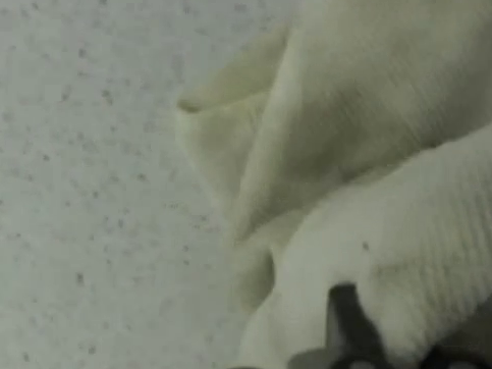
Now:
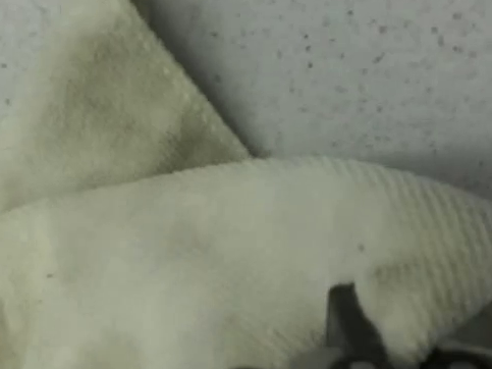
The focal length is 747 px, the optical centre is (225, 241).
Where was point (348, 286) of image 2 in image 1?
moved
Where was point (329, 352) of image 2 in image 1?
on the gripper
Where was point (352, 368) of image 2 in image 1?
on the gripper
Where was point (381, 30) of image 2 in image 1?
out of view
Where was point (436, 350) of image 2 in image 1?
on the gripper
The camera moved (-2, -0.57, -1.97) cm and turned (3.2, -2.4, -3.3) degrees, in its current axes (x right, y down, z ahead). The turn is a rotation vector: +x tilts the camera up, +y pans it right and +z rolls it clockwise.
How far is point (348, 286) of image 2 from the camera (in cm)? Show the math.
In image 1: it moved, so can't triangulate
Estimated depth ≈ 16.4 cm
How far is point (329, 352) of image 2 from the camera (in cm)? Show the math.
In image 1: it moves with the camera, so can't triangulate
Estimated depth ≈ 15.4 cm
